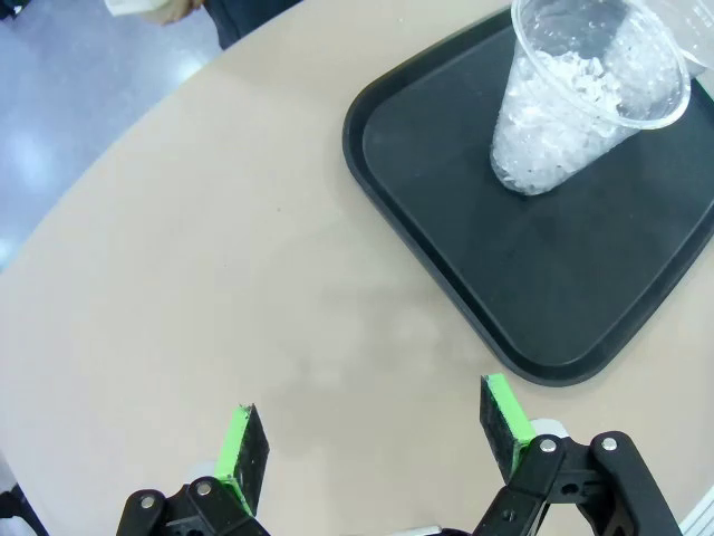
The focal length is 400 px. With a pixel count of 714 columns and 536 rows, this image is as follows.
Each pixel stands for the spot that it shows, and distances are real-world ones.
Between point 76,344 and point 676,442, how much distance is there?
542 mm

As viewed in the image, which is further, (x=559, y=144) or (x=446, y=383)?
(x=446, y=383)

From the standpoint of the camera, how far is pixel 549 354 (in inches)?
10.74

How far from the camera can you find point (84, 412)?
29.4 centimetres

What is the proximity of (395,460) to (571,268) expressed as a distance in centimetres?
19.4

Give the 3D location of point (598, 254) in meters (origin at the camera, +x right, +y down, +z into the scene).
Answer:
(0.179, -0.028, 0.276)

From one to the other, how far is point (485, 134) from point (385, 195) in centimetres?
9.6

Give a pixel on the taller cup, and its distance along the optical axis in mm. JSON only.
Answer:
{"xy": [580, 101], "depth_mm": 133}

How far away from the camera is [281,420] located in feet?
0.93

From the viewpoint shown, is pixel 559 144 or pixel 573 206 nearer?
pixel 559 144

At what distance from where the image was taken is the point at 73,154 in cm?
128.1

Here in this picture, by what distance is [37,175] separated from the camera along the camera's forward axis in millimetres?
1286

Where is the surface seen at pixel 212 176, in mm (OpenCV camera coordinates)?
(-125, -91, 300)

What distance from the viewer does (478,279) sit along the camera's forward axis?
27.9 centimetres

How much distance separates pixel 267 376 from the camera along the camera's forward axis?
0.29 meters

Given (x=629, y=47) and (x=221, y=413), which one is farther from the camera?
(x=221, y=413)

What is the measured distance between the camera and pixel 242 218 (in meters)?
0.30

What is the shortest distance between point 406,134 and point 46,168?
1778mm
